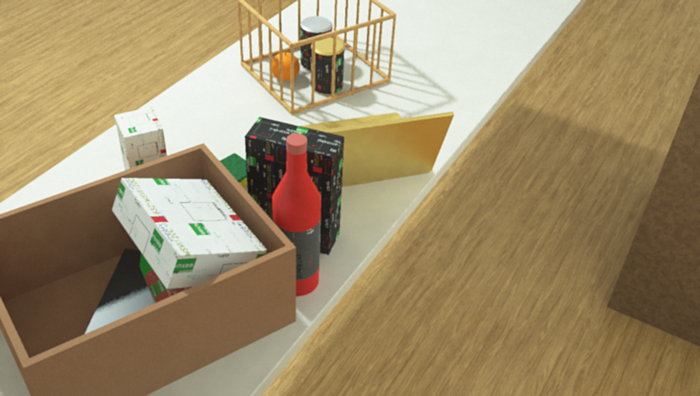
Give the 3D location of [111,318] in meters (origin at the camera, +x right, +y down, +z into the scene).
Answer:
(-0.370, 0.188, 1.207)

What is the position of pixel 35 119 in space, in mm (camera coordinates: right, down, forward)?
(-1157, -290, 2862)

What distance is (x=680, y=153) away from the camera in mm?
1893

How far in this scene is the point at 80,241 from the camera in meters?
1.29

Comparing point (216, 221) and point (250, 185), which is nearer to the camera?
point (216, 221)

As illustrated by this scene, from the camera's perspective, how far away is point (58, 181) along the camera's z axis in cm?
149.8

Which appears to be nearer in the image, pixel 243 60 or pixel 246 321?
pixel 246 321

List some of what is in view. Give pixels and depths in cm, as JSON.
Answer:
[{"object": "bottle", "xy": [300, 214], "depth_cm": 118.3}]

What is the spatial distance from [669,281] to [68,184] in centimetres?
156.7

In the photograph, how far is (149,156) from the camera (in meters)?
1.35

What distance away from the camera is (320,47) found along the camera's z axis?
1.71m

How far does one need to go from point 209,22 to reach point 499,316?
196.0 centimetres

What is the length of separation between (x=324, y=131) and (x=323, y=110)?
377mm

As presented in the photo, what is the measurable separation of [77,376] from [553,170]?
2.07 meters

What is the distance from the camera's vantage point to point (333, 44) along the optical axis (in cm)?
164.8

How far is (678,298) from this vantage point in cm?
213.6

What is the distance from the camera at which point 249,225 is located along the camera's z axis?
4.120ft

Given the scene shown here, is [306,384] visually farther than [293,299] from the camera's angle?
Yes
